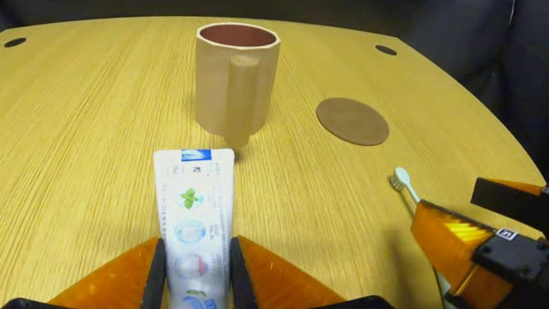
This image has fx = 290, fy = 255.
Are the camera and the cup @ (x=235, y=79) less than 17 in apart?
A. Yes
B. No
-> A.
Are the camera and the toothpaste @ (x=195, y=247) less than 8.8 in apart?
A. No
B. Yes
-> B.
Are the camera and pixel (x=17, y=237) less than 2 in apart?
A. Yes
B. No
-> B.
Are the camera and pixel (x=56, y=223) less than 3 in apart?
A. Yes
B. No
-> B.
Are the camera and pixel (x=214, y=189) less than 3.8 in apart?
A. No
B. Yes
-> A.
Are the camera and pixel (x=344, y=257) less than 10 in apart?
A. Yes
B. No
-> A.
